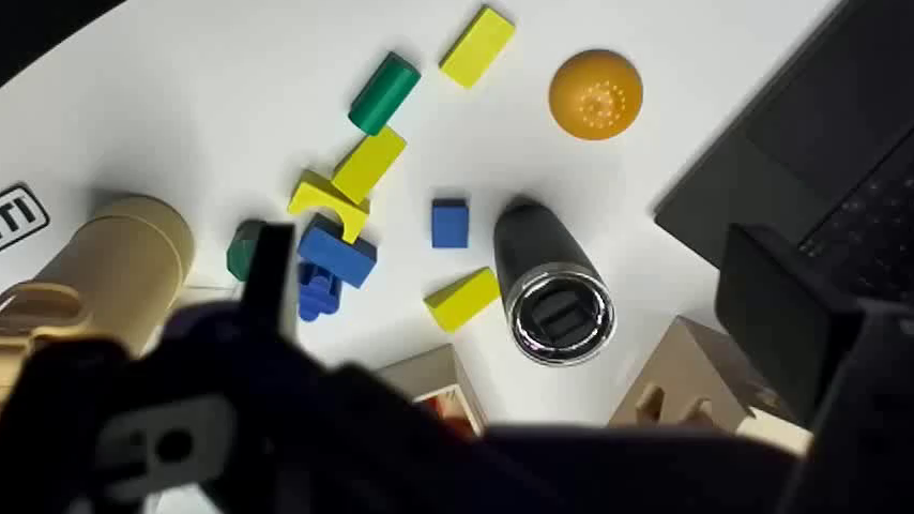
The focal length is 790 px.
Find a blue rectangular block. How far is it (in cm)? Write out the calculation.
Pixel: (345, 257)
Edge pixels: (305, 233), (370, 270)
Apparent span = sqrt((370 - 305)^2 + (270 - 233)^2) = 75 px
Actual span: about 6.2 cm
Depth = focal length * actual span / apparent span = 790 * 6.2 / 75 = 65.3 cm
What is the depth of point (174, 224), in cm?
64.9
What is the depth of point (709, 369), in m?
0.597
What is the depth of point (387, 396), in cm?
9.4
